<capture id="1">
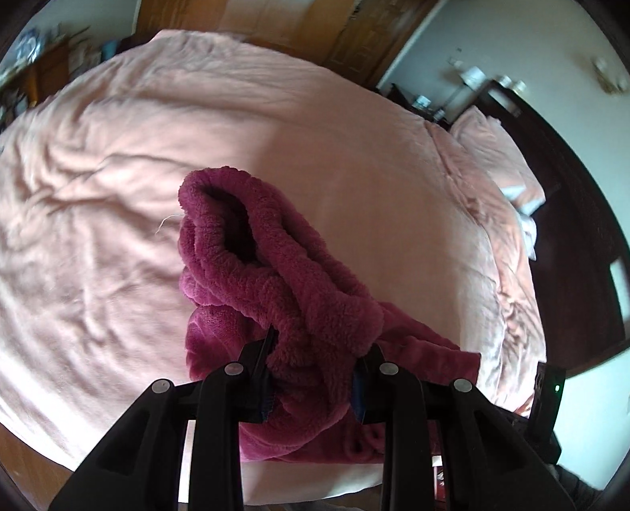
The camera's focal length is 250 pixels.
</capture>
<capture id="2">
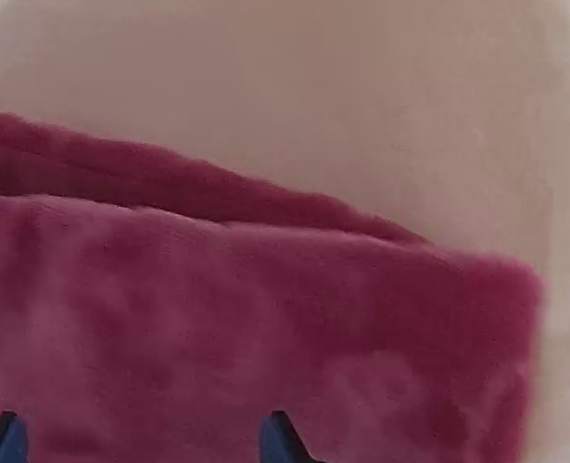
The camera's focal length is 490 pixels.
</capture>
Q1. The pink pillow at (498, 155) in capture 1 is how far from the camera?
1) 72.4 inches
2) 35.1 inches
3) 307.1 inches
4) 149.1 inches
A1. 2

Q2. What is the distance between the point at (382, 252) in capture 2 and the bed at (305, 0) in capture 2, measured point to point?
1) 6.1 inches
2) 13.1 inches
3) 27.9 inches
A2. 1

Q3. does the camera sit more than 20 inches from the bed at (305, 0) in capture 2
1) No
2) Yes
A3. 1

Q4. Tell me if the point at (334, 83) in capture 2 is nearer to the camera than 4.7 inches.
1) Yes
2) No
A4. 2

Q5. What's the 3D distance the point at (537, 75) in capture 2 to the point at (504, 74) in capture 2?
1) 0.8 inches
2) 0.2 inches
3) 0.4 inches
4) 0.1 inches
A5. 1

